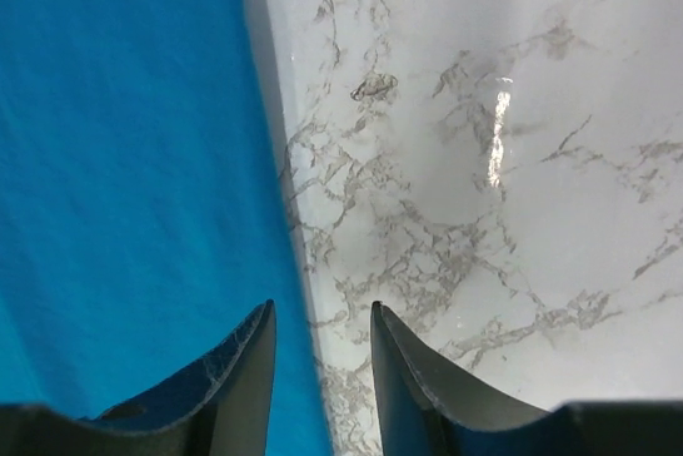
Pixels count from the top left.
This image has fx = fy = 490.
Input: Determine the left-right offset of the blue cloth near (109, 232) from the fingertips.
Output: Left 78 millimetres
